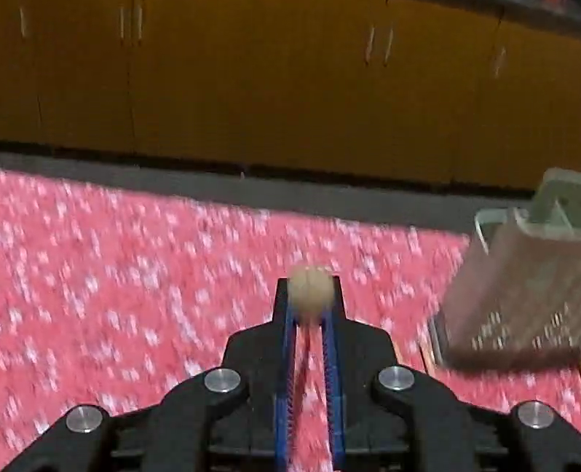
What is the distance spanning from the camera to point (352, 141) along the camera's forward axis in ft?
4.856

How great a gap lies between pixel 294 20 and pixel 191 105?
0.435 m

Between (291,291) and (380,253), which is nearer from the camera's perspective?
(291,291)

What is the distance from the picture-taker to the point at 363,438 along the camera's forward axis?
72 mm

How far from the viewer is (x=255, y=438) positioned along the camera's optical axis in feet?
0.235

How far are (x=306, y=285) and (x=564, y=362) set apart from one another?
31.6 cm

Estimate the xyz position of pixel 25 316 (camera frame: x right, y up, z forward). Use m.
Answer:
(-0.201, -0.067, 0.297)

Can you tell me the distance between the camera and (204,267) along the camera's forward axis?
0.366 meters

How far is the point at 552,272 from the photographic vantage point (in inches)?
9.52

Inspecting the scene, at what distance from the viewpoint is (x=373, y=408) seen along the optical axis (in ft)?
0.256

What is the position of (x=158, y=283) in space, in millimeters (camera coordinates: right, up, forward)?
(-105, -39, 347)

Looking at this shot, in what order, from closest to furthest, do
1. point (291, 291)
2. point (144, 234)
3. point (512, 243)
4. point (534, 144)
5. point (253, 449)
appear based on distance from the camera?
point (253, 449) → point (291, 291) → point (512, 243) → point (144, 234) → point (534, 144)

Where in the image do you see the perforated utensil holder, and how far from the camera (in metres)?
(544, 282), 0.248 metres

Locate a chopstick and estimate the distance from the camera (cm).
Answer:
(309,289), 12.0 cm

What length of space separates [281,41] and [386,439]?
4.341 feet

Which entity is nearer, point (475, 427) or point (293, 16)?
point (475, 427)

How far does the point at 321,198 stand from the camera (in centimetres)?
154.1

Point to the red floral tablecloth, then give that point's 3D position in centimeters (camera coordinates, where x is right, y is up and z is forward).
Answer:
[56,325], at (-17.3, -7.1, 29.8)

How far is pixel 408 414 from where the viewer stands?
74 mm
